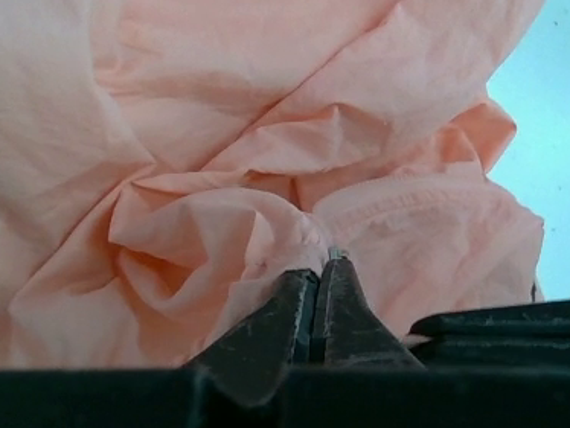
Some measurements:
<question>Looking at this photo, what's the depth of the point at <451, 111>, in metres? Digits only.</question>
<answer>0.275</answer>
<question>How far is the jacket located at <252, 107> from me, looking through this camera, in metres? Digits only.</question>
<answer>0.247</answer>
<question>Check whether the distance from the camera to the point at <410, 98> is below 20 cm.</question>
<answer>no</answer>
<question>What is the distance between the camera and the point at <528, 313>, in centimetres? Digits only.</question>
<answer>14.0</answer>
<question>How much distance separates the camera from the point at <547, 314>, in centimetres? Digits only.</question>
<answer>13.9</answer>
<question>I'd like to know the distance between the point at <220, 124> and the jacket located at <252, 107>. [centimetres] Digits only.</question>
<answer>1.6</answer>
